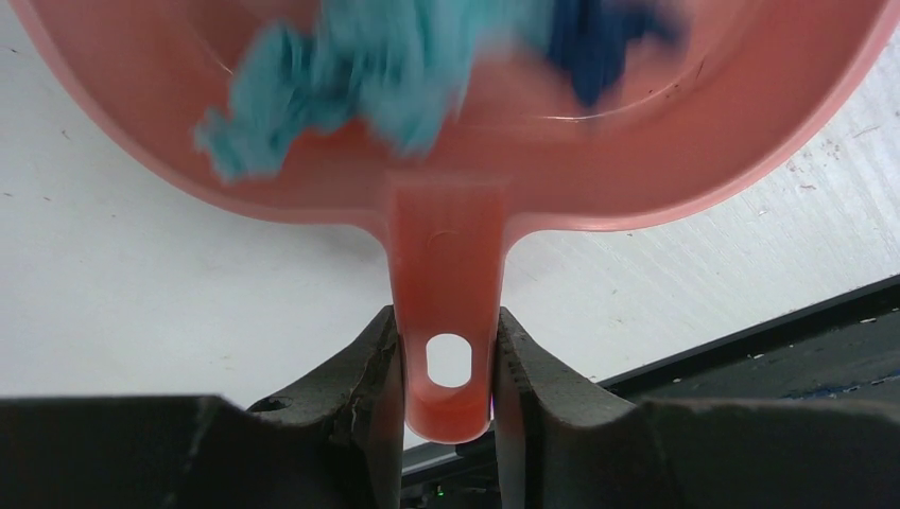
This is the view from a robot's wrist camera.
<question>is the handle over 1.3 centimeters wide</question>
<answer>yes</answer>
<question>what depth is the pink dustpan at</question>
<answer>11.2 centimeters</answer>
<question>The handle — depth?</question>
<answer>10.6 centimeters</answer>
